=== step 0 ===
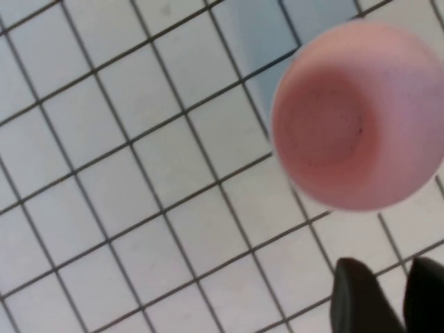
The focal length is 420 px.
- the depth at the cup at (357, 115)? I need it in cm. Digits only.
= 25.6
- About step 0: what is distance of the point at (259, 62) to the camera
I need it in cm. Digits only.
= 26.6
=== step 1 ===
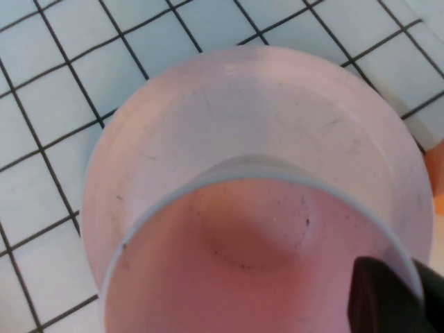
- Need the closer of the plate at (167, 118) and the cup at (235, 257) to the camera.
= cup
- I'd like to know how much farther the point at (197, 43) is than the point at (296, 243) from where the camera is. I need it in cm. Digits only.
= 6.4
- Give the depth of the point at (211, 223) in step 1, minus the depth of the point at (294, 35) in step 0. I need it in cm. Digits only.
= -4.1
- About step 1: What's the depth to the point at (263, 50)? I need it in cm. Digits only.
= 25.3
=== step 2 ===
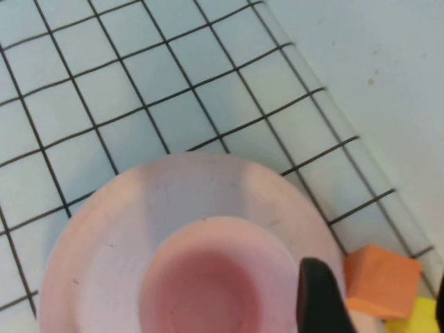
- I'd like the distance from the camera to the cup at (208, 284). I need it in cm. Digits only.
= 27.9
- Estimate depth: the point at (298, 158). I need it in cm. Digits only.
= 32.0
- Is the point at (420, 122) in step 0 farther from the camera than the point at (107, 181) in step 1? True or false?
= False
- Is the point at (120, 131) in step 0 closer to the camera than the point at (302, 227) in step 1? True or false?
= False
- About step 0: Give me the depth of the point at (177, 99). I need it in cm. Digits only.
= 27.3
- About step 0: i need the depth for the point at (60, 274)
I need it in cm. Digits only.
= 29.0
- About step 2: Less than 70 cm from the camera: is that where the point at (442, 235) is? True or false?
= True
